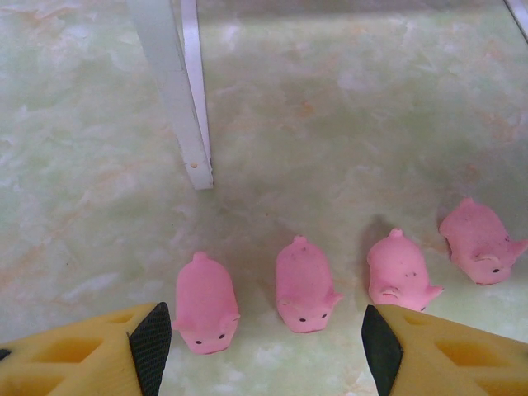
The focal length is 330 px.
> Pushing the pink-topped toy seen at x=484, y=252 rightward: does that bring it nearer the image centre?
no
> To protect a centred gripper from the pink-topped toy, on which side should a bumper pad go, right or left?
right
